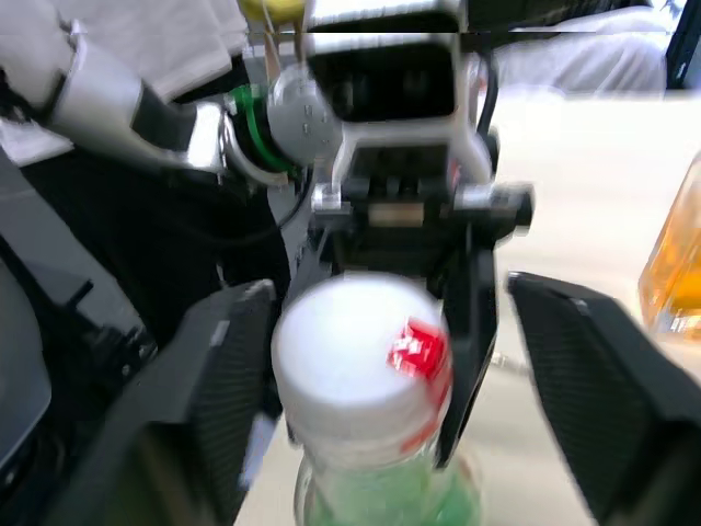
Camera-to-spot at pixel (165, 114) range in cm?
approx. 30 centimetres

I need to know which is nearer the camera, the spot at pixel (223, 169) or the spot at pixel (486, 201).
the spot at pixel (486, 201)

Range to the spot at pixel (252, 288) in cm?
approx. 10 centimetres

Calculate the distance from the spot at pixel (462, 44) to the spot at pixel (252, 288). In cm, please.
approx. 8 centimetres

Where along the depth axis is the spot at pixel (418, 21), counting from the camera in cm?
approx. 10 centimetres

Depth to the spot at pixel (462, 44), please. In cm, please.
approx. 11 centimetres

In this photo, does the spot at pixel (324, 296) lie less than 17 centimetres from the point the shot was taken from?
yes

